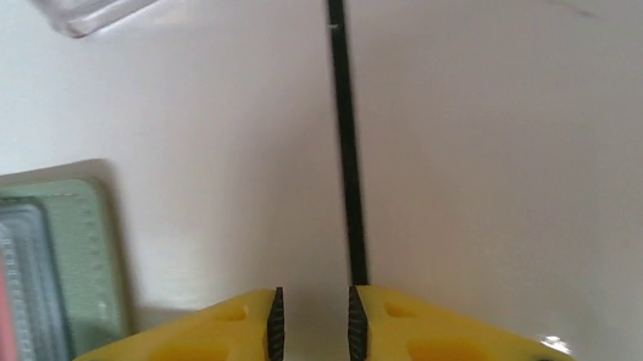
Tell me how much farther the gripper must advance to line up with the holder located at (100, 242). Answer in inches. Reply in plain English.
Moving straight along its axis, the tool tip reaches the level of the holder located at (100, 242) after 0.5 in.
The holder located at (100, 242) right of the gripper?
No
